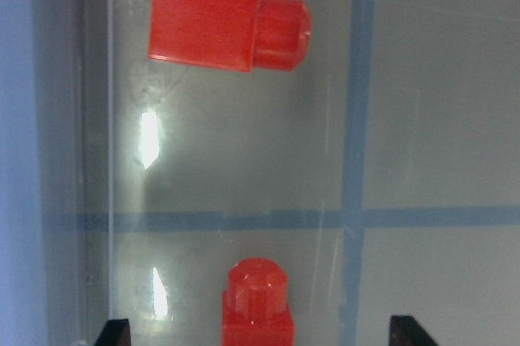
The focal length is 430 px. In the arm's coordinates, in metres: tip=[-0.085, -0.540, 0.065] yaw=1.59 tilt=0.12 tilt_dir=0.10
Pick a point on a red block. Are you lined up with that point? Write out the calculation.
Red block: at (258, 329)
Going straight down, the gripper lands at: (249, 274)
Offset right in the image ≈ 0.003 m
Offset up in the image ≈ -0.022 m
Image right, in the arm's axes = (cos(yaw), sin(yaw)) = (cos(1.59), sin(1.59)) = (-0.019, 1.000)
Image up, in the arm's axes = (-sin(yaw), cos(yaw)) = (-1.000, -0.019)
Move = offset right * image right + offset up * image up = 0.003 * (-0.019, 1.000) + (-0.022) * (-1.000, -0.019) = (0.022, 0.003) m
Target = tip + move = (-0.085, -0.540) + (0.022, 0.003) = (-0.063, -0.537) m
Distance to move = sqrt(0.022^2 + 0.003^2) = 0.022 m
Lined up (within 0.02 m)? 0.022 >= 0.02, so no
